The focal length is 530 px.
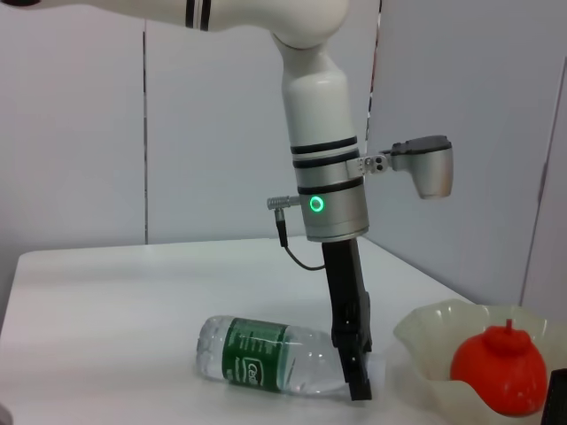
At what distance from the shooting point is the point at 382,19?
3.161 ft

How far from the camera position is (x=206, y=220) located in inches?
37.75

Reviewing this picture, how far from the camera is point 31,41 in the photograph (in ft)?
2.621

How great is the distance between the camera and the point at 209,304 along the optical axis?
27.64 inches

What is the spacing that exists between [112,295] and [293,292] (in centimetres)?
24.4

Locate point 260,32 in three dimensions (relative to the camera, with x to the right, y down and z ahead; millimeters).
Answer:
(-49, -304, 902)

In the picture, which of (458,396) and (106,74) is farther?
(106,74)

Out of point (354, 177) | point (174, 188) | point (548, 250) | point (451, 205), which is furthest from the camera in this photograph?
point (174, 188)

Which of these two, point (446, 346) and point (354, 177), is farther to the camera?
point (446, 346)

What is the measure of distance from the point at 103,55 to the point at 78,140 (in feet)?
0.453

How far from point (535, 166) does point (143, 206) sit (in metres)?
0.607

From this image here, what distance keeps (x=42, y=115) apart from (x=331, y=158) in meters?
0.582

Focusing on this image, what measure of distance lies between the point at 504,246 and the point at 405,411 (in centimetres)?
31.2

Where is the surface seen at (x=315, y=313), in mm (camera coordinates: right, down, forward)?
(34, 129, 693)

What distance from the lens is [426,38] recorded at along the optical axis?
0.853 m

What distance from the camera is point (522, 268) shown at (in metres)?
0.693

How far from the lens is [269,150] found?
96.1 centimetres

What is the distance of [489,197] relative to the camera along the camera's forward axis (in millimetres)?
739

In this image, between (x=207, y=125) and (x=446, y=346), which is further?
(x=207, y=125)

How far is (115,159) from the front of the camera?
34.72 inches

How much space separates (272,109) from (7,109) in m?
0.415

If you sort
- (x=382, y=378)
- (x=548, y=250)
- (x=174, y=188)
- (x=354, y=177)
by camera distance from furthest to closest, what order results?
(x=174, y=188) → (x=548, y=250) → (x=382, y=378) → (x=354, y=177)

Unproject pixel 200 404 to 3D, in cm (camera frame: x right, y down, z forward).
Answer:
(-8.1, 17.4, 49.2)
